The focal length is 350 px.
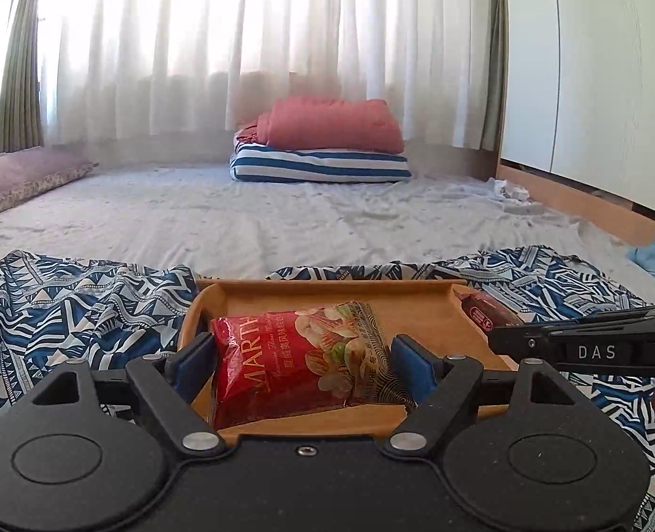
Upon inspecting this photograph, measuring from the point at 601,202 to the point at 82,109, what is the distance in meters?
2.15

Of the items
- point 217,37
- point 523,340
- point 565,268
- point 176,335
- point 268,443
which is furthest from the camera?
point 217,37

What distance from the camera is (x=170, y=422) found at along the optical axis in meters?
0.06

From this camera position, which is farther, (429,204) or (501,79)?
(501,79)

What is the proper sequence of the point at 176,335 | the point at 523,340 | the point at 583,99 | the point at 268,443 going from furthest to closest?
the point at 583,99, the point at 176,335, the point at 523,340, the point at 268,443

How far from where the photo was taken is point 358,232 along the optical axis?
0.74 meters

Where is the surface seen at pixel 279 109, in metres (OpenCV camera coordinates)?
(-0.175, -0.581, 1.218)

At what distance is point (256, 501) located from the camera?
0.151 ft

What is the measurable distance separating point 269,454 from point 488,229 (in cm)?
90.6

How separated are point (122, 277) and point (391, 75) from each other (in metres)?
1.51

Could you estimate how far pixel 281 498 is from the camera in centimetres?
4.7

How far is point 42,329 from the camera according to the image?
0.30 meters

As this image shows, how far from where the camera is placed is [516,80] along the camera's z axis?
1.30 m

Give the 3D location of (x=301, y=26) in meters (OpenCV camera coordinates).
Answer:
(-0.098, -1.045, 1.290)

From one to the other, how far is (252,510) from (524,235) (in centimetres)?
93.8

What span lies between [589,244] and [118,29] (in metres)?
1.91

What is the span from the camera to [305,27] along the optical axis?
1.29m

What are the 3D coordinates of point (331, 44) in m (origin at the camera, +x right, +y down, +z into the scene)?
(0.029, -0.986, 1.360)

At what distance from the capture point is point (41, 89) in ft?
3.40

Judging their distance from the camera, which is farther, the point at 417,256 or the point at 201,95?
the point at 201,95

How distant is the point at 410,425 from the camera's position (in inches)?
2.61

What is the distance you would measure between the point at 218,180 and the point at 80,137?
792 millimetres

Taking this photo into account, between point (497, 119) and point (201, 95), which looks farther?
point (497, 119)
